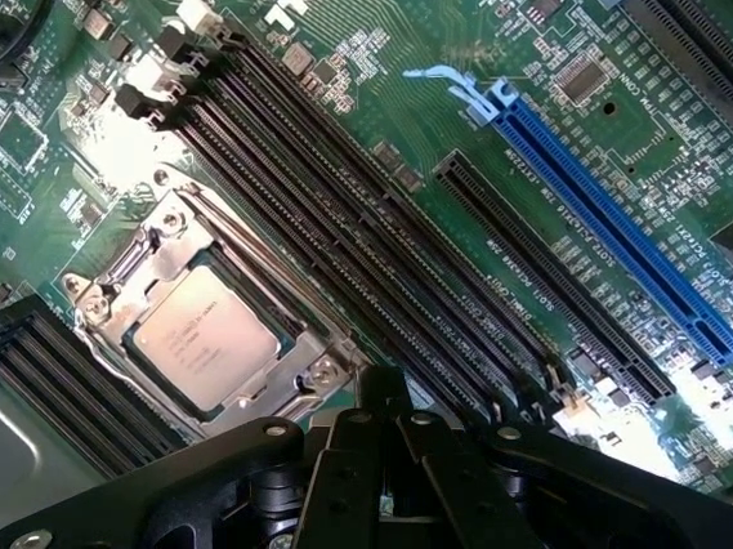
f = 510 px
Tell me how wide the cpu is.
0.040 m
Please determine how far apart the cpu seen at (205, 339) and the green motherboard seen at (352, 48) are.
0.103 m
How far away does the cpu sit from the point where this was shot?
0.169 m
